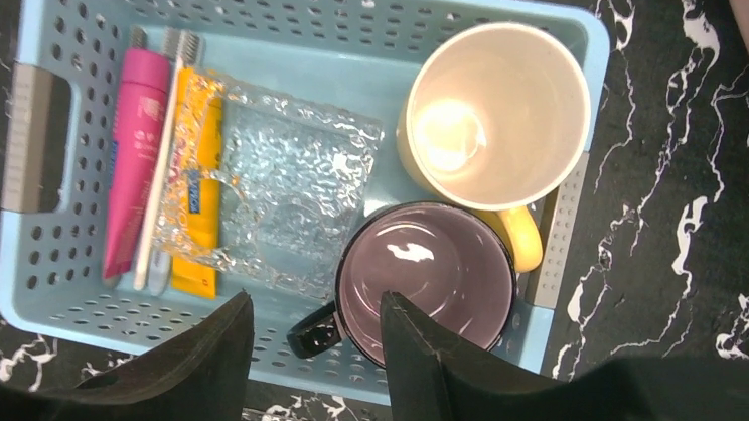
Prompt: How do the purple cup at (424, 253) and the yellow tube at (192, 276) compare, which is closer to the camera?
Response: The purple cup

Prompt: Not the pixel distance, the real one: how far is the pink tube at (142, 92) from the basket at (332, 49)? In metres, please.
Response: 0.127 metres

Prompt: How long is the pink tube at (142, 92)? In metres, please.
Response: 0.147 metres

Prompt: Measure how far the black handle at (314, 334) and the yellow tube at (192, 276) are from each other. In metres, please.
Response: 0.111 metres

